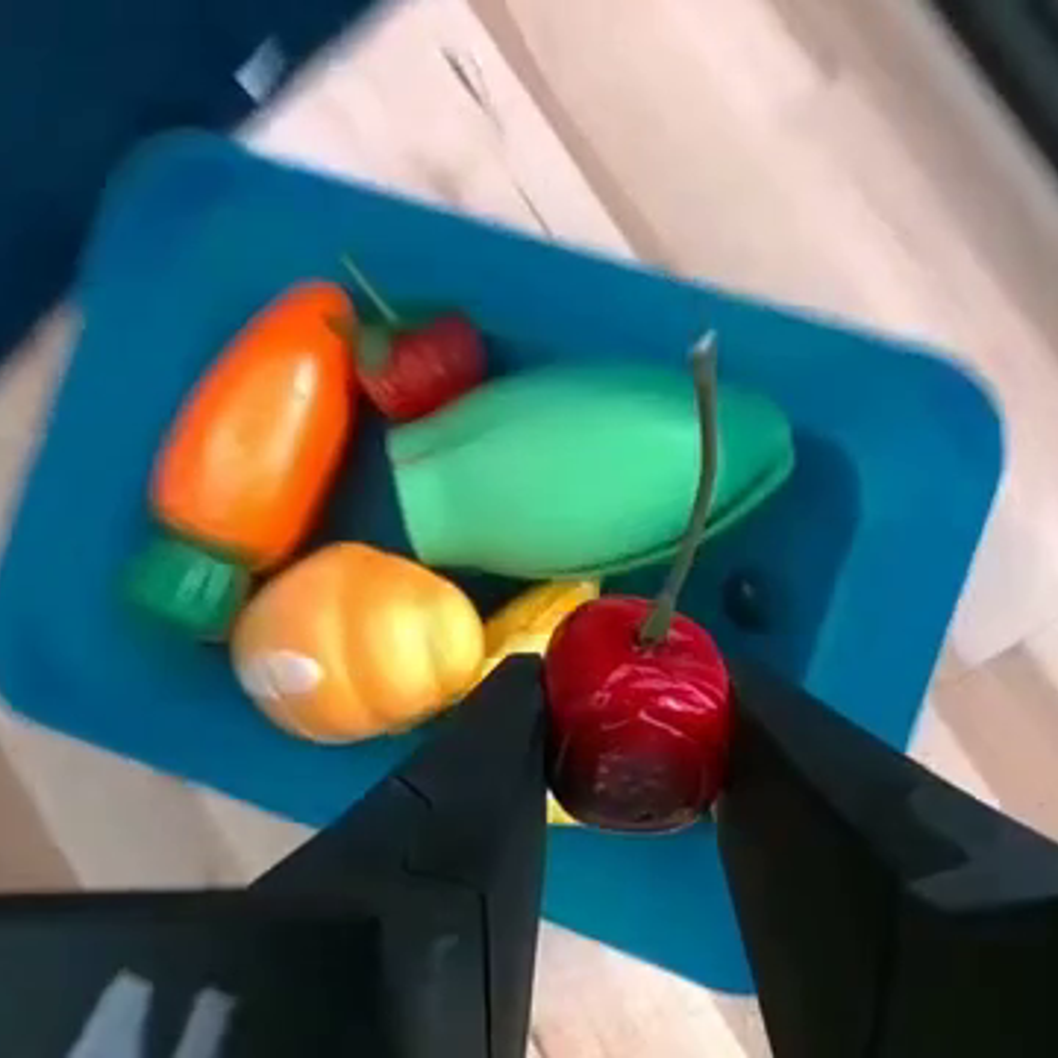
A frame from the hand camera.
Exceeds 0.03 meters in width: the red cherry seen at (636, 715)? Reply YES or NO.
NO
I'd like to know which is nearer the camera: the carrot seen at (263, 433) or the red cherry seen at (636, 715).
The red cherry is closer to the camera.
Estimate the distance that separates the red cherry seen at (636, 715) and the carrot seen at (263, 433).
0.162 meters
